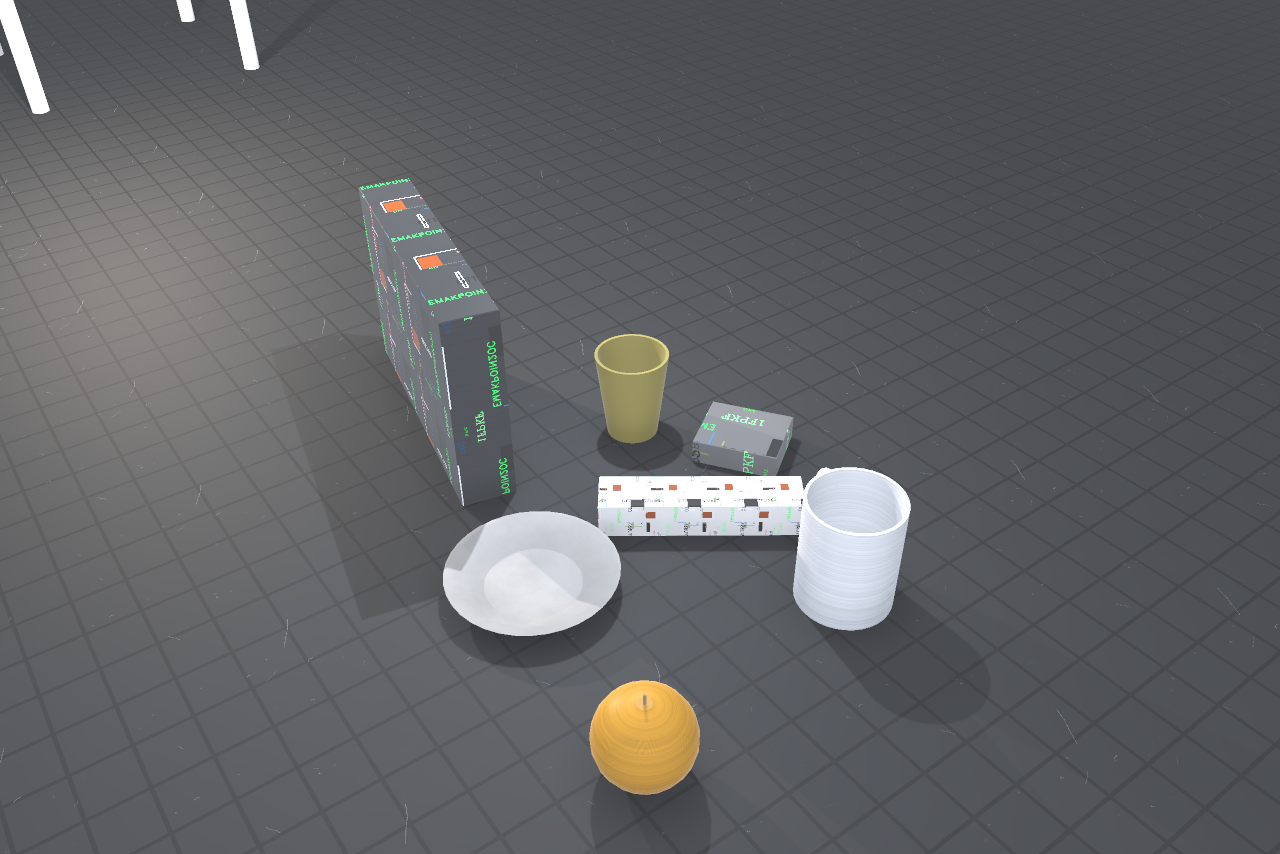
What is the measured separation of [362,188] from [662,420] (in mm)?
404

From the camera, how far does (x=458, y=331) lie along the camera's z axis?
95.9cm

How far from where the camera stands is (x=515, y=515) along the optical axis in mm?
1029

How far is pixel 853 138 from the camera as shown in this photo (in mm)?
1811

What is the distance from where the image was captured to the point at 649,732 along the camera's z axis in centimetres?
76.9

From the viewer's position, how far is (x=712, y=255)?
1485 millimetres

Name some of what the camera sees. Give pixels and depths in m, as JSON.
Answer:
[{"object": "cup", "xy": [632, 390], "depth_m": 1.100}, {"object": "box", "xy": [742, 439], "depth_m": 1.112}]

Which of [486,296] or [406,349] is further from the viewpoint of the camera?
[406,349]

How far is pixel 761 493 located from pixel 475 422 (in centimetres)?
27.5

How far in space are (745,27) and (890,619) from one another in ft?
5.50

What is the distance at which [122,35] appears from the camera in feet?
7.45

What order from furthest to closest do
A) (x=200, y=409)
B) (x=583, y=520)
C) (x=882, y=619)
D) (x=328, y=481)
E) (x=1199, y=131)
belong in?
(x=1199, y=131)
(x=200, y=409)
(x=328, y=481)
(x=583, y=520)
(x=882, y=619)

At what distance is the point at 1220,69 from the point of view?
207.3 centimetres

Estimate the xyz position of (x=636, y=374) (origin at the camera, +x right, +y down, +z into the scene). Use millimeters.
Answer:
(-3, -52, 1086)

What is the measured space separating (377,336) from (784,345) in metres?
0.49

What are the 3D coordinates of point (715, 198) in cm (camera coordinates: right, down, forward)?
(11.2, -33.9, 162.8)

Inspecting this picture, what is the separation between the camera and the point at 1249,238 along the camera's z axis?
1.52 meters

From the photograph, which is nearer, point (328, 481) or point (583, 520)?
point (583, 520)
